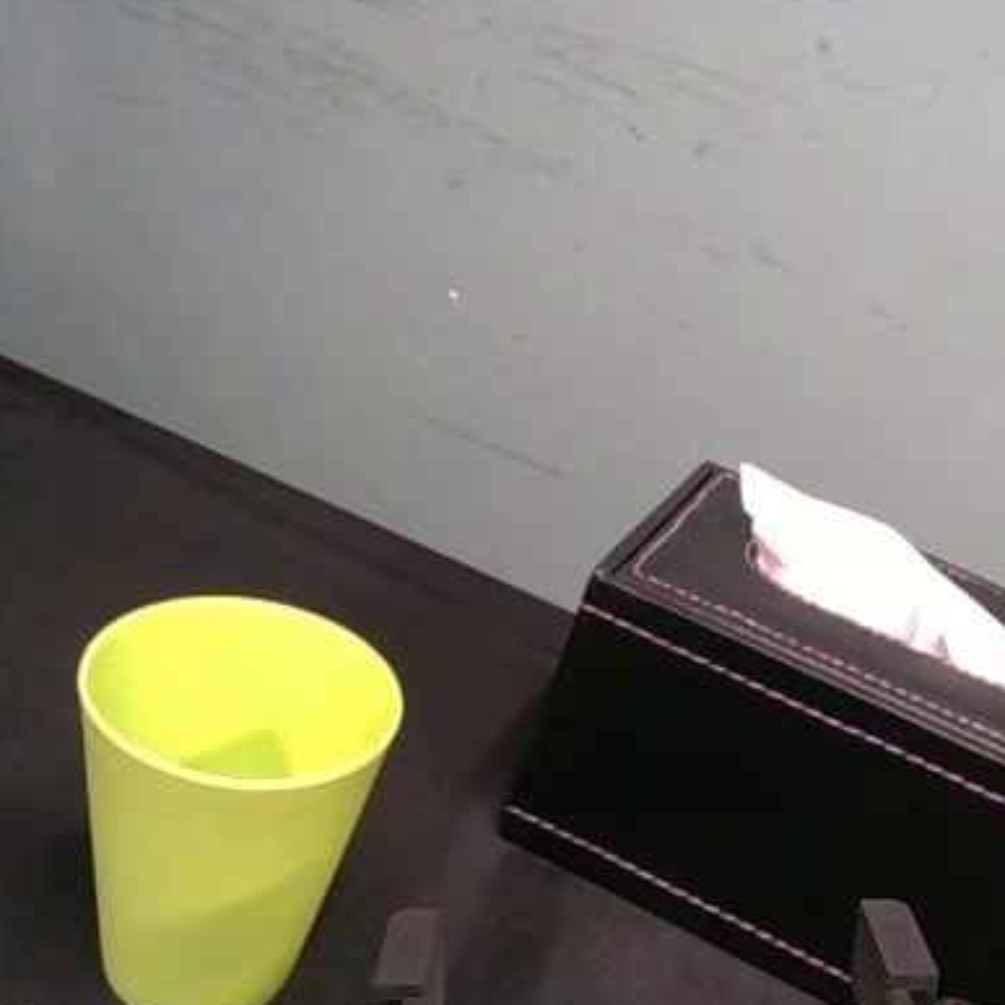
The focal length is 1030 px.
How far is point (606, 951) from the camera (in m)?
0.287
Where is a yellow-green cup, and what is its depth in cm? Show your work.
Position in the image: (242, 720)
Endpoints: (231, 599), (266, 1000)
Span in pixels = √((266 - 231)² + (1000 - 599)²) = 403 px
Physical span ≈ 9.2 cm
Depth = focal length · physical span / span in pixels = 1030 · 9.2 / 403 = 23.5 cm
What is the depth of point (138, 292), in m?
0.763
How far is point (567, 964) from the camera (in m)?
0.279
